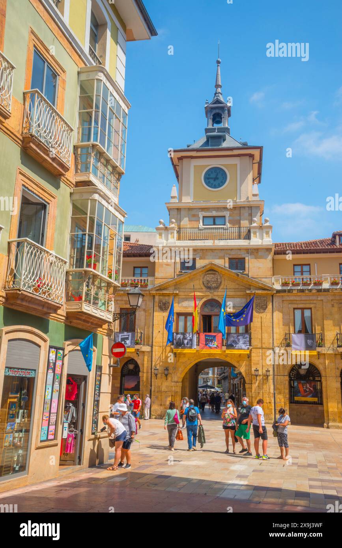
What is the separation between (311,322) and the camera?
32938 mm

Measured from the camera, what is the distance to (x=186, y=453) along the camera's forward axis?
54.6 ft

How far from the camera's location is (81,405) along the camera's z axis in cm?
1293

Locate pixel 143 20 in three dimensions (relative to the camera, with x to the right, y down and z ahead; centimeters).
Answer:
(-87, -811, 1573)

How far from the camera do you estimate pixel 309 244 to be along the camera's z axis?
121 feet

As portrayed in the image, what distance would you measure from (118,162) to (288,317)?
22085 mm

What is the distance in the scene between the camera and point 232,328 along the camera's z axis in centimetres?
3331

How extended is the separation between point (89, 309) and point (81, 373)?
192 centimetres

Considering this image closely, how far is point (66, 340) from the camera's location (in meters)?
12.0

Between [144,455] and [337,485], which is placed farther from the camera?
[144,455]

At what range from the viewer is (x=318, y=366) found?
32250 millimetres

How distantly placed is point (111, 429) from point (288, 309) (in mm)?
23003

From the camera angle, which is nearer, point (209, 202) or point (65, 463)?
point (65, 463)

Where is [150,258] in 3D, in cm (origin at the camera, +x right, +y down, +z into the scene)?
(-148, -111, 3609)

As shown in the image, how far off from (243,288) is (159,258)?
662 cm

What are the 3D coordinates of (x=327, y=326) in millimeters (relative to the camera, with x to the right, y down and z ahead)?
(10334, 3449, 32469)

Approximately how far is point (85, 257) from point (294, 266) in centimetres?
2640

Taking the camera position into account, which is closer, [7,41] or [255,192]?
[7,41]

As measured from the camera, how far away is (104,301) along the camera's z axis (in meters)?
13.2

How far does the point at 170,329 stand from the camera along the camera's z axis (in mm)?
32406

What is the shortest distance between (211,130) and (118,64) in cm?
2766
